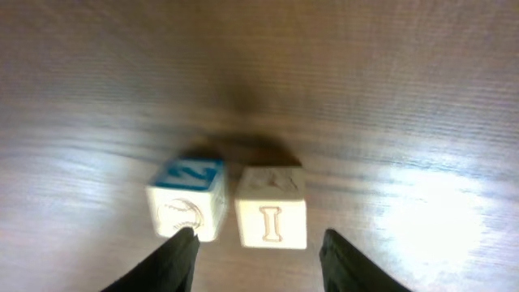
1. If a laser pointer held at the cube seen at (269, 201) put its dot on the blue-topped block seen at (190, 173), in which direction across the image was it shining, right or left?
left
2. Which is horizontally closer to the image's left edge, the blue-topped block seen at (190, 173) or the cube seen at (269, 201)?
the blue-topped block
